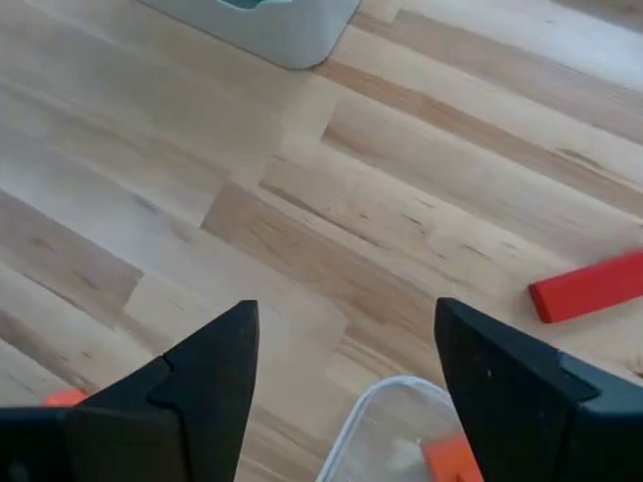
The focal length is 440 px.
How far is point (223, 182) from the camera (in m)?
0.303
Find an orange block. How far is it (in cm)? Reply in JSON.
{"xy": [450, 457], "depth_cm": 24.6}
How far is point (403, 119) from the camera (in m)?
0.298
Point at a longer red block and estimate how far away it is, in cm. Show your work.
Position in the image: (580, 292)
Endpoints: (597, 264), (610, 305)
Span in pixels = √((610 - 597)² + (305 - 264)²) = 43 px
True span ≈ 2.4 cm
Distance = focal length × true span / span in pixels = 440 × 2.4 / 43 = 24.6 cm
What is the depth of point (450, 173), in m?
0.289
